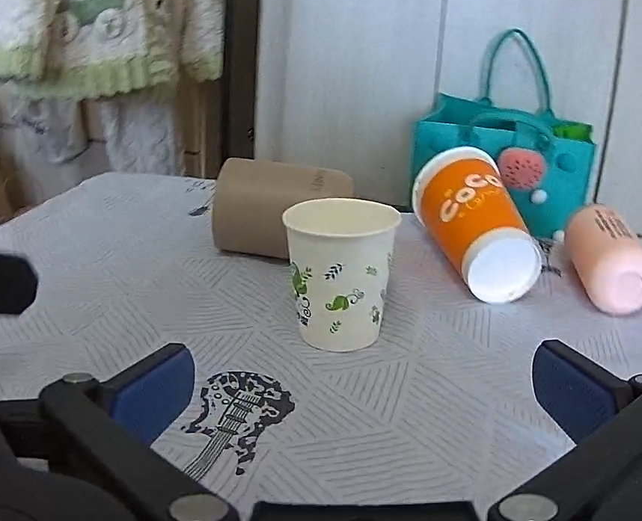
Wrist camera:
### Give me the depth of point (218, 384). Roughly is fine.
Somewhere near 305 mm.

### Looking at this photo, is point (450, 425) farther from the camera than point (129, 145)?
no

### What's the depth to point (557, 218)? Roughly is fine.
Around 869 mm.

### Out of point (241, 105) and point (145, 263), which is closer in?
It's point (145, 263).

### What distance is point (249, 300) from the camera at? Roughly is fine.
The camera is 391 mm from point (249, 300).

